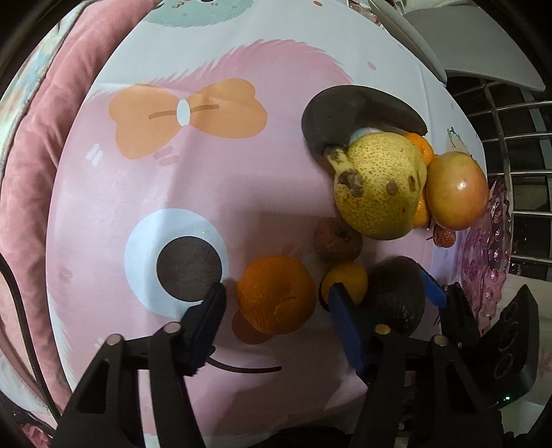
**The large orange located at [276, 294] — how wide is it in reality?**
4.2 cm.

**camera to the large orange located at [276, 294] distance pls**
10.3 cm.

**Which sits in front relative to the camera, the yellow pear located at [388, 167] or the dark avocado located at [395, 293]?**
The yellow pear.

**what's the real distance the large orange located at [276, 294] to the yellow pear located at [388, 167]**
8.6 cm.

